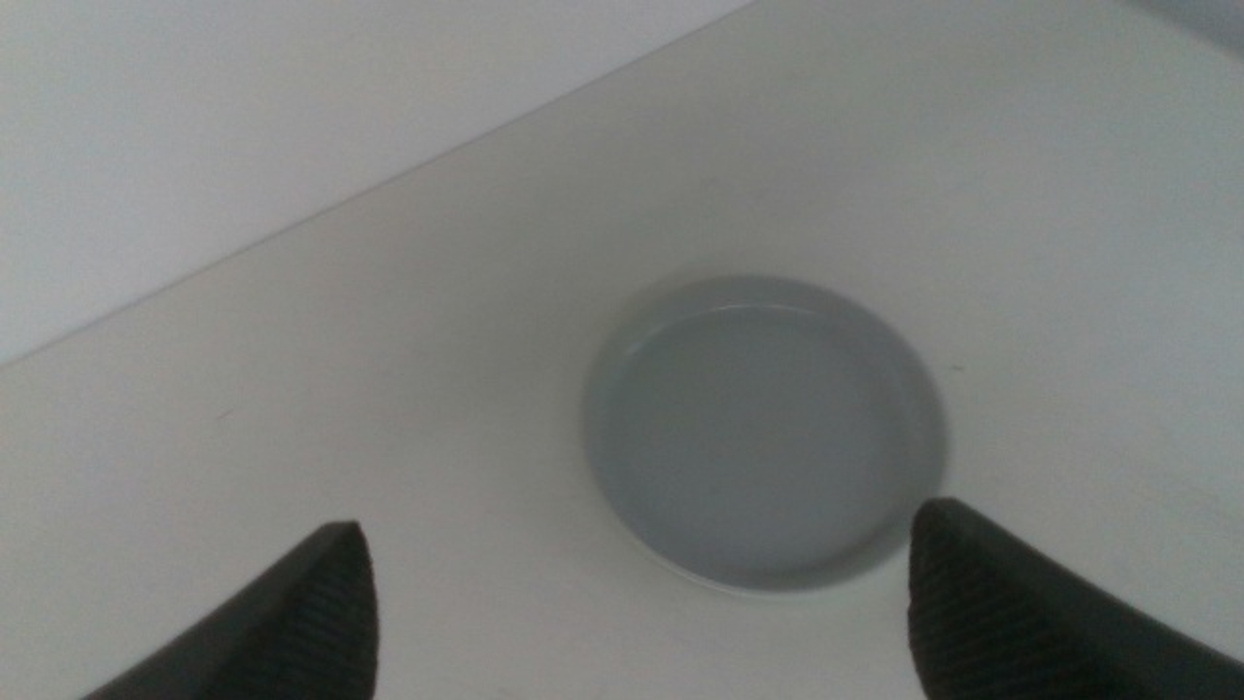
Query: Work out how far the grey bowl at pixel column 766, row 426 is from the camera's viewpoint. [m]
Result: around 0.500 metres
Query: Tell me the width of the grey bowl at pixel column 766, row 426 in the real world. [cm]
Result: around 19.8 centimetres
